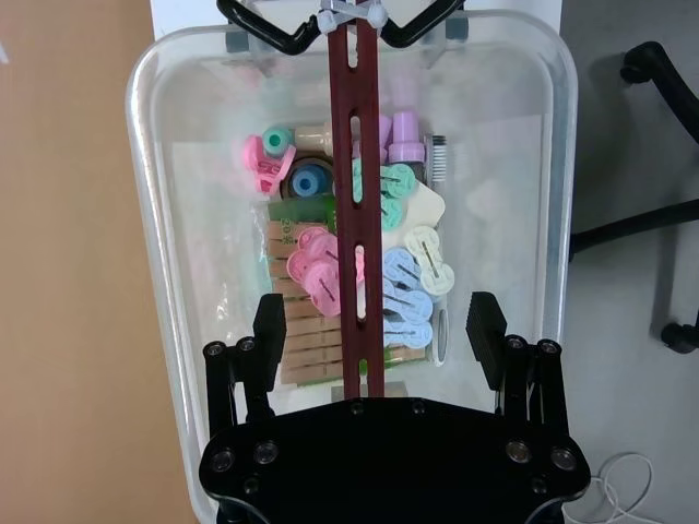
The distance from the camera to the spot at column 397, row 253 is 31.7cm.
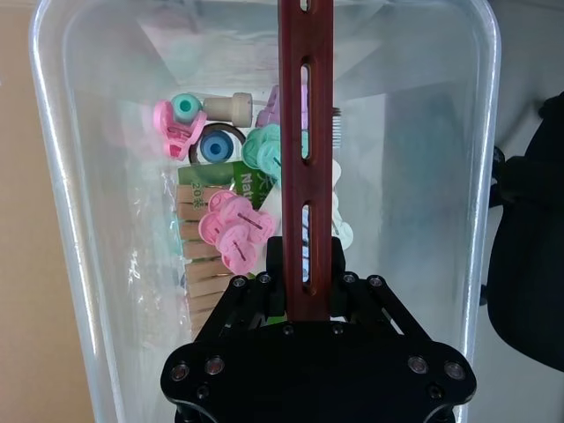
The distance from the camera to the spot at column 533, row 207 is 55.3cm.
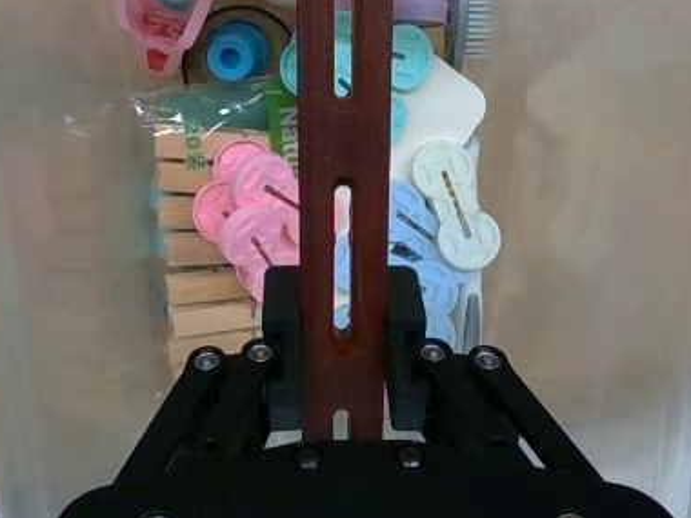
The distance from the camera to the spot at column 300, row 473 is 12.2cm.
